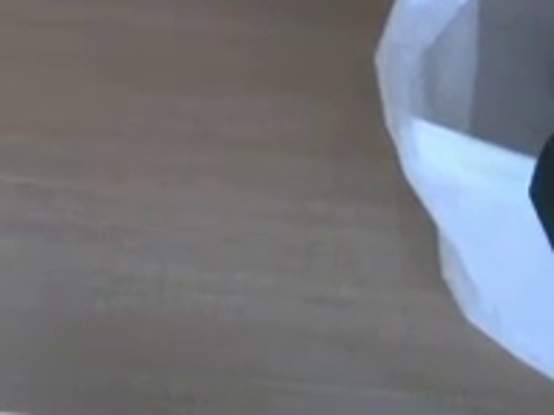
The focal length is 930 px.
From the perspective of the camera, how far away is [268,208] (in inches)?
19.70

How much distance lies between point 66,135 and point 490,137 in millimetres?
226

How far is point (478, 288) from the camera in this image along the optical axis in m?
0.422

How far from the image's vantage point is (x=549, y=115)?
563 millimetres

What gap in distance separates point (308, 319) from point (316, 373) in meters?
0.028

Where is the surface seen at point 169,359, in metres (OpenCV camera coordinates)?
(-0.050, 0.072, 0.441)

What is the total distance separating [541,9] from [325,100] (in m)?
0.144

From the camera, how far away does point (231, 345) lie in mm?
451

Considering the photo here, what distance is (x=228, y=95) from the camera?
0.541m

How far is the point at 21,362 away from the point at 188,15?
9.73 inches

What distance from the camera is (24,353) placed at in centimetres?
42.8

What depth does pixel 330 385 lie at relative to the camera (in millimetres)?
449

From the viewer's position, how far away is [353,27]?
1.932ft

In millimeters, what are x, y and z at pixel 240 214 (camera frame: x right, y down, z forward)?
(-20, 4, 495)

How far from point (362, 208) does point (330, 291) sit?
55 mm

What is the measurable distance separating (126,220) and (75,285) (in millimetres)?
47

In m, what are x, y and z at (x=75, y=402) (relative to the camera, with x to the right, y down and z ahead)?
(-0.091, 0.089, 0.419)

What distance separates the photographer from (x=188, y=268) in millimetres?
471
